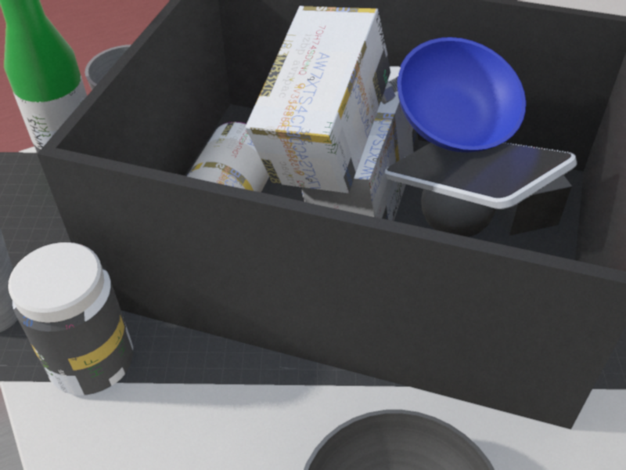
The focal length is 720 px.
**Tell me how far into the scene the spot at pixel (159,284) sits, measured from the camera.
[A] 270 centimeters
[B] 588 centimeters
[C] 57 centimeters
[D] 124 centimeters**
[C] 57 centimeters

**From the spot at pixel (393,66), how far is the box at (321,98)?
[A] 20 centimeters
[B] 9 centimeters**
[A] 20 centimeters

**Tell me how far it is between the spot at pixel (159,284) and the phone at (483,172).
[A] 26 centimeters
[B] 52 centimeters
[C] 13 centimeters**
[A] 26 centimeters

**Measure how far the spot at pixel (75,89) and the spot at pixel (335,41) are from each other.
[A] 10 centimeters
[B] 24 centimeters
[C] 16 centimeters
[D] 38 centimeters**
[B] 24 centimeters

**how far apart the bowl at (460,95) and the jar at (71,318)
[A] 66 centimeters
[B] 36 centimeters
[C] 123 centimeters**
[B] 36 centimeters

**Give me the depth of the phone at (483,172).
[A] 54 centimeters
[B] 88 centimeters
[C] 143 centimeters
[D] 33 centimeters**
[A] 54 centimeters

